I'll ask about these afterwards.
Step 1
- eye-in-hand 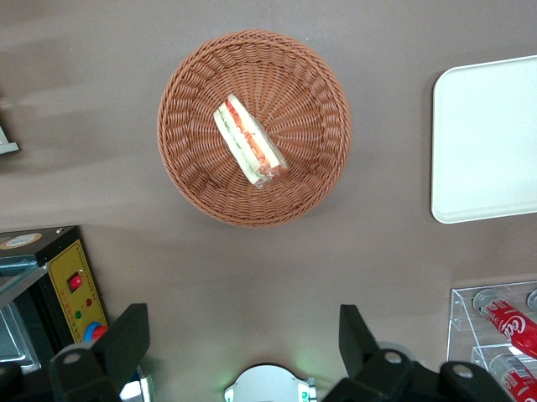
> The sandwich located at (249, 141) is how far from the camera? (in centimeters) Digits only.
45.0
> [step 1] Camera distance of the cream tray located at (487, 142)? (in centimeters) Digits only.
54.6
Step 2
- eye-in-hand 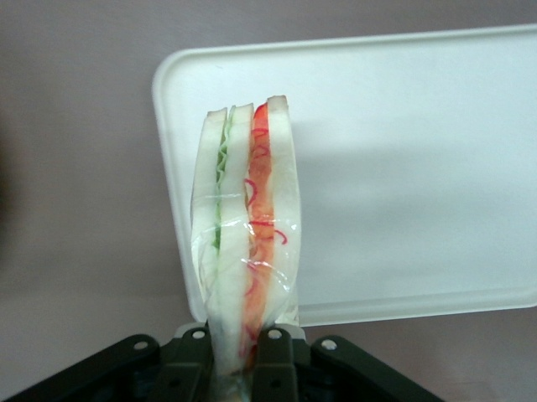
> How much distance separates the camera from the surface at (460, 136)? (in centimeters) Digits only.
28.8
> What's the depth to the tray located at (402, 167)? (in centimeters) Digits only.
29.5
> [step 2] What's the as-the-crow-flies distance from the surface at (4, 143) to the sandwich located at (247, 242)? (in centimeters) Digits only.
27.3
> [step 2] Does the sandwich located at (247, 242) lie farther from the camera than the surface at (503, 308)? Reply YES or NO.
NO
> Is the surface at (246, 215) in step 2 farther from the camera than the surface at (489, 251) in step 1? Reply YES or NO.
NO
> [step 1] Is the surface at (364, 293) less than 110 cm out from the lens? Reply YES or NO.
YES
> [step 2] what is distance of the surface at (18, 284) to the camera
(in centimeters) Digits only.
32.0
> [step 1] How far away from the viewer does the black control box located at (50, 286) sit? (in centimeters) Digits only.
50.5
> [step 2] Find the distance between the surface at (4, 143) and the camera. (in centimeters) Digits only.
27.9
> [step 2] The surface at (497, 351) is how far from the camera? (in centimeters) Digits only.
36.4
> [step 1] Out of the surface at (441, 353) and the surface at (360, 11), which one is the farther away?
surface at (441, 353)
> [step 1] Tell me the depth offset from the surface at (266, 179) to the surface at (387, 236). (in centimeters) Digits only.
16.1
